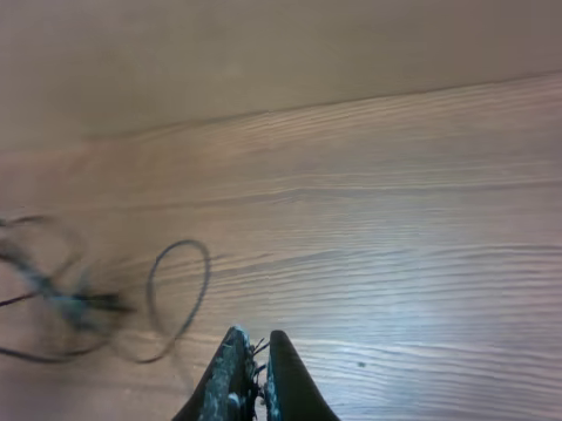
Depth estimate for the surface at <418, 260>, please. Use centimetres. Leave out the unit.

51.0

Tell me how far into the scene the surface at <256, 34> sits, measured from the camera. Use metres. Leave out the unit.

0.519

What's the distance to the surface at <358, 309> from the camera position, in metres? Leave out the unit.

0.506

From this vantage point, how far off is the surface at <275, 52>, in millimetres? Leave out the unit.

547

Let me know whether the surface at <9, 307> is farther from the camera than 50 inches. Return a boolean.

false

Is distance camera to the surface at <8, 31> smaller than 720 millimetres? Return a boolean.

true

